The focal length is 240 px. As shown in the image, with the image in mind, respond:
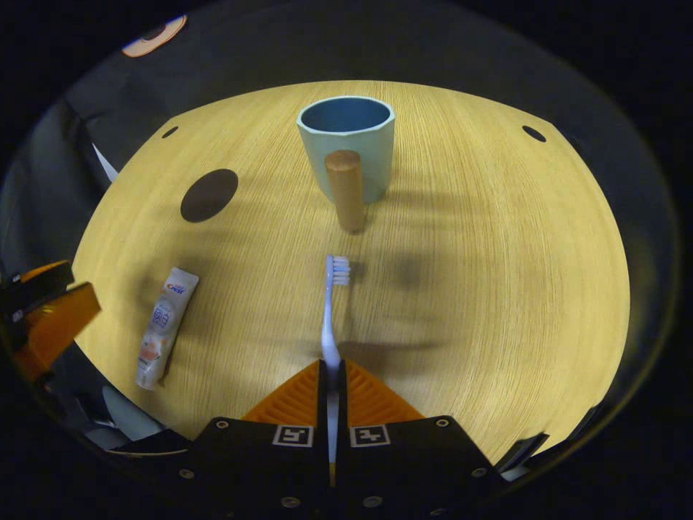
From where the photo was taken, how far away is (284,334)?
0.161 meters

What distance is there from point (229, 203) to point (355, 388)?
0.716 feet

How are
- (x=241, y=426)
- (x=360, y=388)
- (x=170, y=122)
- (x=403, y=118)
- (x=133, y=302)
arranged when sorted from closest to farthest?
1. (x=241, y=426)
2. (x=360, y=388)
3. (x=133, y=302)
4. (x=403, y=118)
5. (x=170, y=122)

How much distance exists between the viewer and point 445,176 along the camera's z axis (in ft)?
0.651

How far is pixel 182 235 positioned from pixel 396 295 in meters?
0.225

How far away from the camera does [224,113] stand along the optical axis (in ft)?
1.000

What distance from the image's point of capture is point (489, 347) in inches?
5.56

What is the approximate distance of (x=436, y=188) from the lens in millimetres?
194

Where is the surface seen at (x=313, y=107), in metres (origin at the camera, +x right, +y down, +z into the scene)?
(-0.023, -0.135, 0.143)

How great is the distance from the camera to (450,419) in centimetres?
6.4

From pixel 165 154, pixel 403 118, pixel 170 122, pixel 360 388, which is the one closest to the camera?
pixel 360 388

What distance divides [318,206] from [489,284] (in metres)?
0.162

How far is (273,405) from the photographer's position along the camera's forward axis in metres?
0.083

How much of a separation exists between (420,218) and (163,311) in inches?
9.80

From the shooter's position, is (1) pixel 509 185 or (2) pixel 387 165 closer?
(2) pixel 387 165

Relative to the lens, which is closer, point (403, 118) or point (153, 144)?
point (403, 118)

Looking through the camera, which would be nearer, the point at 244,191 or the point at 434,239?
the point at 434,239

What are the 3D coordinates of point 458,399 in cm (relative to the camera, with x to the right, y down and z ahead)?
(8.7, 11.6, 12.9)

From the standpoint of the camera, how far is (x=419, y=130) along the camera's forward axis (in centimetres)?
22.7

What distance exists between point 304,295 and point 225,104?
1.582ft

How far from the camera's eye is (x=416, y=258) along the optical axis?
0.173m

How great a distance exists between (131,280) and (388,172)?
319 mm

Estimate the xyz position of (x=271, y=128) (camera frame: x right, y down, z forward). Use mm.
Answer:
(-97, -203, 255)
